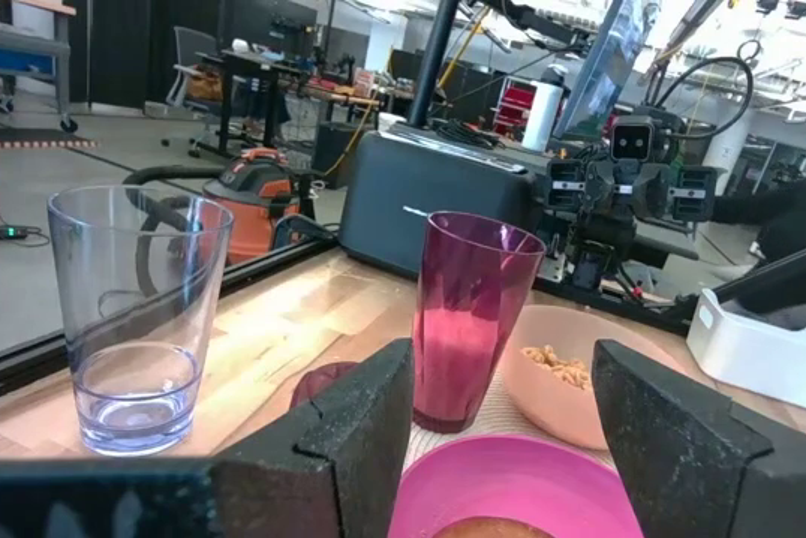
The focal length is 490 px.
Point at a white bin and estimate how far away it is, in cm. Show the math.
Position in the image: (778, 361)
Edge pixels: (772, 396), (792, 331)
Span in pixels = √((792 - 772)² + (396 - 331)²) = 68 px
True span ≈ 8.6 cm
Distance = focal length · true span / span in pixels = 490 · 8.6 / 68 = 62.0 cm
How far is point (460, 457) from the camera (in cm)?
32.6
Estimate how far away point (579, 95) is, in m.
1.076
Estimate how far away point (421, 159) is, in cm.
61.1
